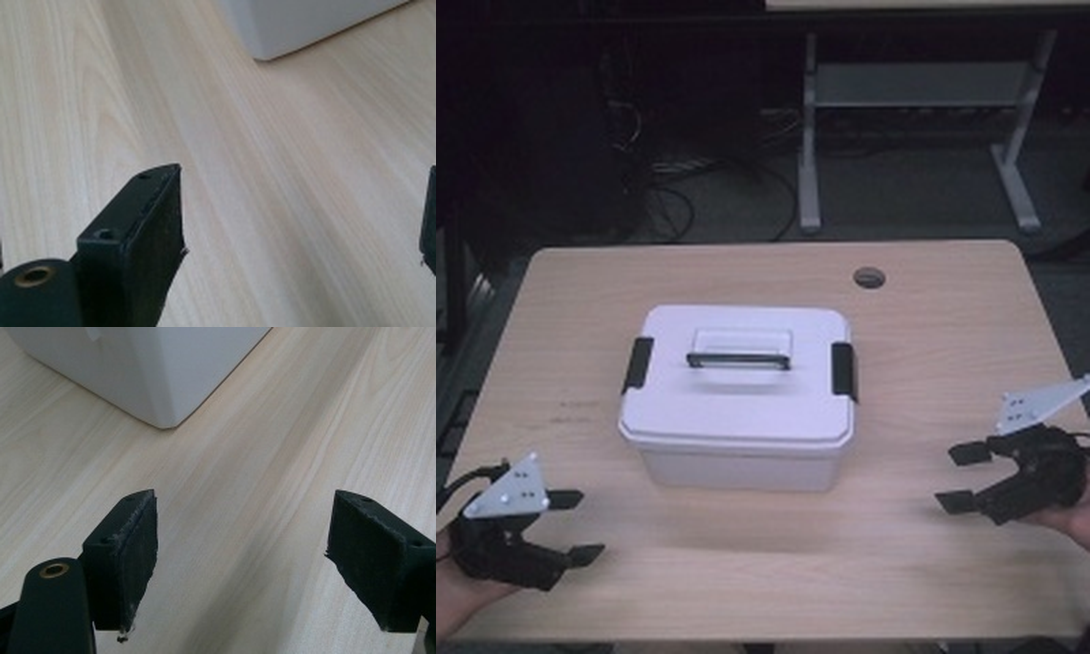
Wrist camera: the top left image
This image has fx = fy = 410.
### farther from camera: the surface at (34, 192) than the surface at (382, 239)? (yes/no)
yes

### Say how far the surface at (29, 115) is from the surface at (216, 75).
11.8 cm

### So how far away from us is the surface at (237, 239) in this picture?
18.3 cm

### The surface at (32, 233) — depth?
21.6 cm

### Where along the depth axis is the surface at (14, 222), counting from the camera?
22.3 cm

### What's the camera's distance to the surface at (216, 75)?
23.3 cm

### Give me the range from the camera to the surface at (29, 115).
26.0 cm

